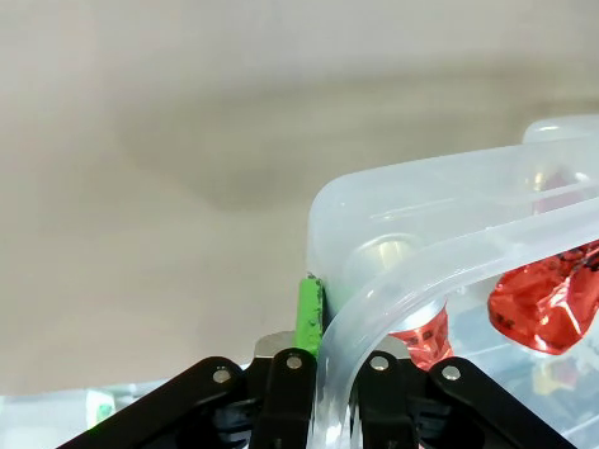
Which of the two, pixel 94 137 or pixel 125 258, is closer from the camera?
pixel 94 137

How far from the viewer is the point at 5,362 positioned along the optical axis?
0.334 metres

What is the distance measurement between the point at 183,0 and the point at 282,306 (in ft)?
0.828

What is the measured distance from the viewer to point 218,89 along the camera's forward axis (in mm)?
290

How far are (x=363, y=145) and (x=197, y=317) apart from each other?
0.630ft

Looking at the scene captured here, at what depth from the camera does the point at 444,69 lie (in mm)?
330

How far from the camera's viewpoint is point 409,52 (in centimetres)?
31.5

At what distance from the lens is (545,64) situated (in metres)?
0.354

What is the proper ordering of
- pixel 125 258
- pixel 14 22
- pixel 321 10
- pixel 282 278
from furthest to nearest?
pixel 282 278 > pixel 125 258 > pixel 321 10 > pixel 14 22

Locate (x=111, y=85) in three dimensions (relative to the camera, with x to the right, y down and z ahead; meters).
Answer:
(-0.121, -0.088, 0.268)

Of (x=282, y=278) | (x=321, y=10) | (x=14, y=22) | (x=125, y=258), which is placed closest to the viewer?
(x=14, y=22)

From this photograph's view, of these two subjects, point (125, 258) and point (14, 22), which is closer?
point (14, 22)

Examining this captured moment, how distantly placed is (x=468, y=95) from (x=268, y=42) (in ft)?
0.560

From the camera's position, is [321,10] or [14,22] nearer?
[14,22]

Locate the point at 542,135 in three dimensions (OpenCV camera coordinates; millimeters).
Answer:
(222, -79, 374)

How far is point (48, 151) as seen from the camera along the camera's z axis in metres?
0.274

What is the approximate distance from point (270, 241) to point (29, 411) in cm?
38.4

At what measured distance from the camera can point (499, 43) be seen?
0.333 metres

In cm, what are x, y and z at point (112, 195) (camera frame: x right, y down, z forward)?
(-13.0, -1.9, 30.1)

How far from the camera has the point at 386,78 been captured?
0.320 meters

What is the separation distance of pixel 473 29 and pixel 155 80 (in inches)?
9.53

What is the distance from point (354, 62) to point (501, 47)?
0.135 m

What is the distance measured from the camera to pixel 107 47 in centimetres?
25.6
